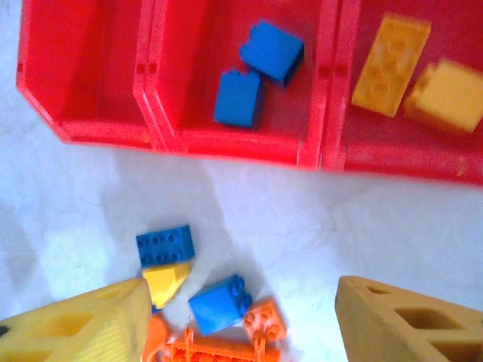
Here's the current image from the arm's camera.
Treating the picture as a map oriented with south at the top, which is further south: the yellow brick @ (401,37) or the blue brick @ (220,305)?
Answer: The yellow brick
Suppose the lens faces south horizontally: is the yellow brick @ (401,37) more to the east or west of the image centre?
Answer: West
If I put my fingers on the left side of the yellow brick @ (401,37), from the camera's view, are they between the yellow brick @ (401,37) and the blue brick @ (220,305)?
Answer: Yes
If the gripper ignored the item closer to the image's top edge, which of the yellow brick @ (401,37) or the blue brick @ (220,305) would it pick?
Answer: The blue brick
